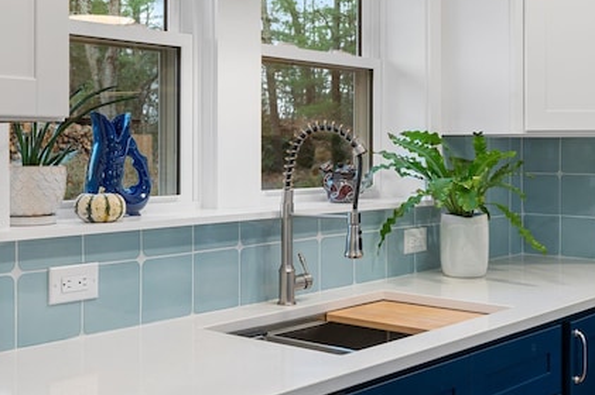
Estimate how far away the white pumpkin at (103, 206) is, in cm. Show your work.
Edge pixels: (74, 207), (126, 207)
Actual size: about 12.5 cm
Apparent size = 126 - 74 = 52 px
Focal length: about 890 px
Depth = focal length * actual size / apparent size = 890 * 12.5 / 52 = 213.9 cm
